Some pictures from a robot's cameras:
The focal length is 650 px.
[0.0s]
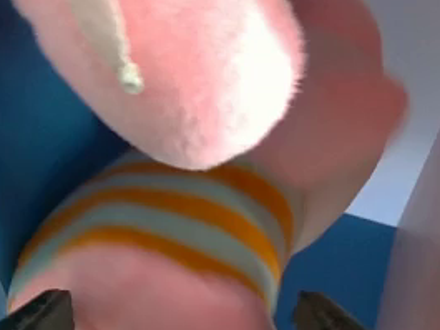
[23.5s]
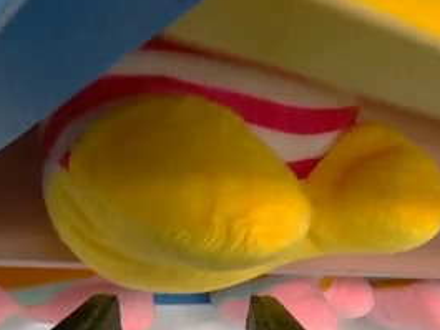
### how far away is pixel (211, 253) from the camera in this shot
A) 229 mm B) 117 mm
B)

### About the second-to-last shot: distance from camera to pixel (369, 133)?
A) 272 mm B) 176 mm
B)

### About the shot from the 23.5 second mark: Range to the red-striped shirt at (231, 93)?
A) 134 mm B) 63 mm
A)

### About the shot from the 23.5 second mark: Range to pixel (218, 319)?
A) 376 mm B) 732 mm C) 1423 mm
A)

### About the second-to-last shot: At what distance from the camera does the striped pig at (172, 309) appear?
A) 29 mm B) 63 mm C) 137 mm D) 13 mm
C)

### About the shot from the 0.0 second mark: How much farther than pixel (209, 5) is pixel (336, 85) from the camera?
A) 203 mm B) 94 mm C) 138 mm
B)

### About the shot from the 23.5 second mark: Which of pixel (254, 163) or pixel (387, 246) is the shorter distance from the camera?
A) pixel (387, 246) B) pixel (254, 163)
B)

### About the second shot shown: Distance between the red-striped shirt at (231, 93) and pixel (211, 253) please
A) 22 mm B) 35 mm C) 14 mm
B)

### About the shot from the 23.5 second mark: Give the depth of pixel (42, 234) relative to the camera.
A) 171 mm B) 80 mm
A)

